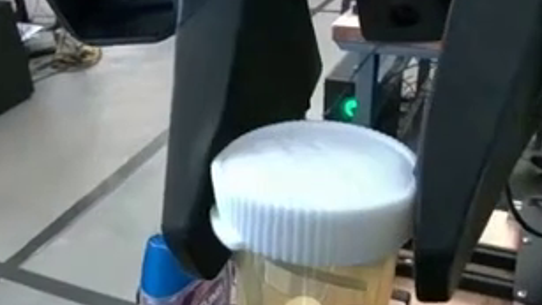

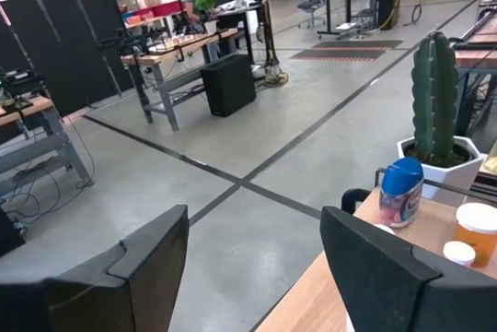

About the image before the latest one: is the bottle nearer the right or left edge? left
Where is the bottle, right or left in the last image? right
